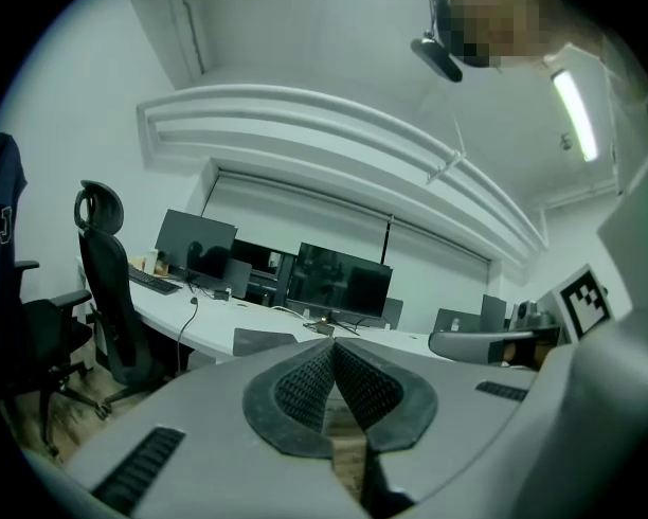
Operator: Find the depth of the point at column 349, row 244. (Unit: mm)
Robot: 1367 mm
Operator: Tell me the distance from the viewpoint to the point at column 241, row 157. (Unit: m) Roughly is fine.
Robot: 1.10 m
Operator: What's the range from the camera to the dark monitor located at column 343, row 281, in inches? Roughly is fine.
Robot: 36 in
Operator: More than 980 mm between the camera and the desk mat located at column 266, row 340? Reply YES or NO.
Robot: NO
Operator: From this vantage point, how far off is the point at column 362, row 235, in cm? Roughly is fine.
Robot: 139 cm
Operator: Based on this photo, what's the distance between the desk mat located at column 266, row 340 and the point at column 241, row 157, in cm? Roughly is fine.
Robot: 135 cm
